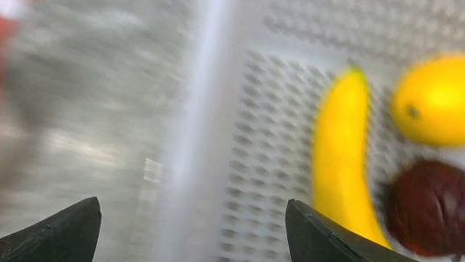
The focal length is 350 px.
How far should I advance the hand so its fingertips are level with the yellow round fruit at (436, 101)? 8.9 centimetres
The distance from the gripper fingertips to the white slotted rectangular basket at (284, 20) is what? 18.7 centimetres
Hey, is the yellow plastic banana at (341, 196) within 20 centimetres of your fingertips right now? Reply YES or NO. YES
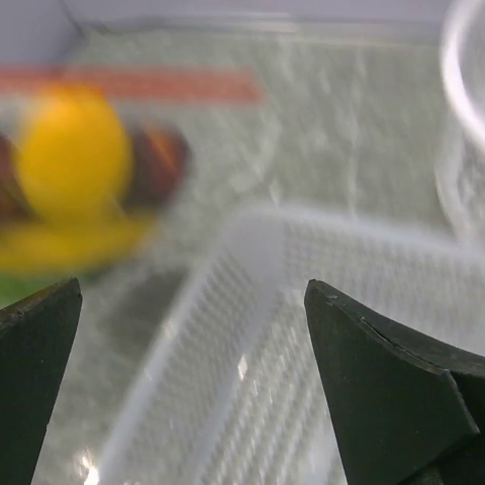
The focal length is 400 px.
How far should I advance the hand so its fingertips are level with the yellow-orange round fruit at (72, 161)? 11.7 centimetres
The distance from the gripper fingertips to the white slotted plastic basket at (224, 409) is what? 26.8 centimetres
